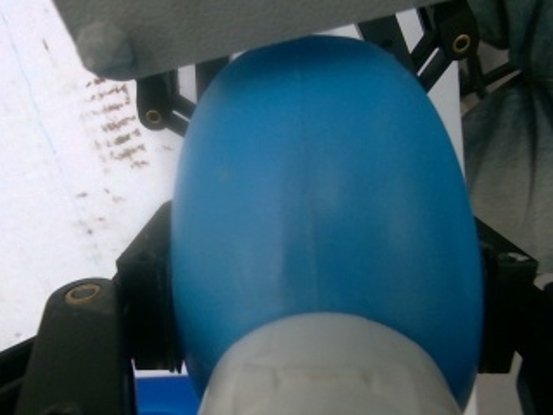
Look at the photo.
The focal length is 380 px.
Prompt: Work out which of pixel (268, 144) and pixel (90, 127) is closer to the camera. Reply in plain English.
Response: Pixel (268, 144) is the nearer one.

Prompt: What distance separates pixel (132, 191) from the camera? Roughly is fine. Reply in plain English.
Response: The depth is 30 cm.

Prompt: Pixel (536, 315) — depth? Roughly is fine. Reply in plain English.
Response: Close to 7 cm.

Prompt: As seen in the photo, which lies farther from the camera: pixel (18, 52) or pixel (324, 260)? Reply in plain English.
Response: My answer is pixel (18, 52).

Prompt: Based on this photo, what's the distance between pixel (324, 260) and pixel (132, 191)? Roughly is fine. Reply in plain English.
Response: My estimate is 26 cm.

Prompt: At what distance from the camera does pixel (31, 140) appear? Roughly is fine. Reply in plain English.
Response: I'd say 29 cm.

Prompt: what's the real distance pixel (90, 127) to pixel (31, 140)
Roughly is fine. Reply in plain English.
Response: About 5 cm.

